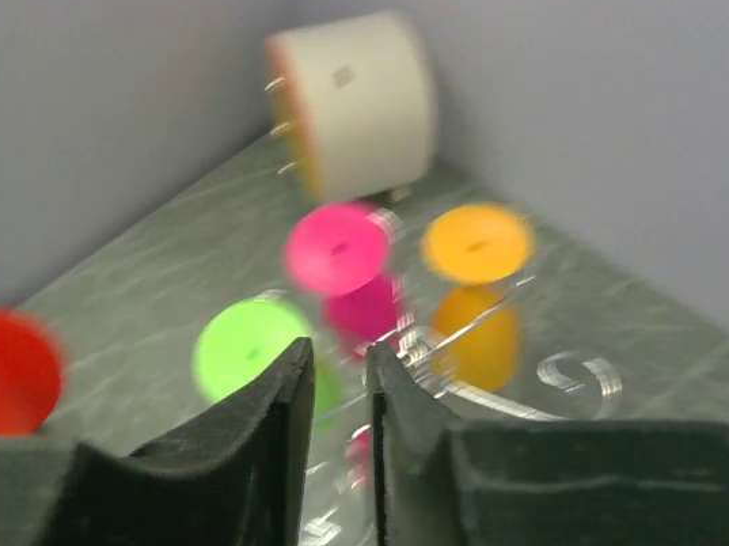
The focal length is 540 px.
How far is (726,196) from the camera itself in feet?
1.969

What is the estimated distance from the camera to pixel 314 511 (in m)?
0.600

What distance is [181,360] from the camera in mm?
709

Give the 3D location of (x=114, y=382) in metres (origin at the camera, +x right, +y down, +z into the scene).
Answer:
(-0.328, 0.144, 0.693)

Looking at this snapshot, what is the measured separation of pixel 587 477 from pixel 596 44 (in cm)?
66.9

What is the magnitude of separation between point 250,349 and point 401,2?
1.982 feet

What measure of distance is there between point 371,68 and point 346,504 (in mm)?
517

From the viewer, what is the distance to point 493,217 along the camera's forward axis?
1.322 feet

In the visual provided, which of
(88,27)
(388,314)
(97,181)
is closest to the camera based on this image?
(388,314)

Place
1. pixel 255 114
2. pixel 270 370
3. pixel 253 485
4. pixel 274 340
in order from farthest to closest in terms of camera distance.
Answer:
pixel 255 114
pixel 274 340
pixel 270 370
pixel 253 485

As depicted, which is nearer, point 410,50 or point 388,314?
point 388,314

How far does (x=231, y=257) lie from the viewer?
0.802 meters

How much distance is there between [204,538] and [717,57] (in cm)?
63.0

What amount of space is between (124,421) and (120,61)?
1.541ft

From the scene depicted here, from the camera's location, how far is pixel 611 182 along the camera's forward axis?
701 mm

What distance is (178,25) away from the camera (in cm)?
74.1

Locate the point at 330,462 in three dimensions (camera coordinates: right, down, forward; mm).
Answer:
(-40, 226, 630)

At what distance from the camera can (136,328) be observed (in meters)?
0.738

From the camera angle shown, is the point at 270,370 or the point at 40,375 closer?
the point at 270,370

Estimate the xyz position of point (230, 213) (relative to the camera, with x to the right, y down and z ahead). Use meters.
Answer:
(-0.214, -0.094, 0.849)

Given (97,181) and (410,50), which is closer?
(410,50)

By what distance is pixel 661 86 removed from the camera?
1.880ft

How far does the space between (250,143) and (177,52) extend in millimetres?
233
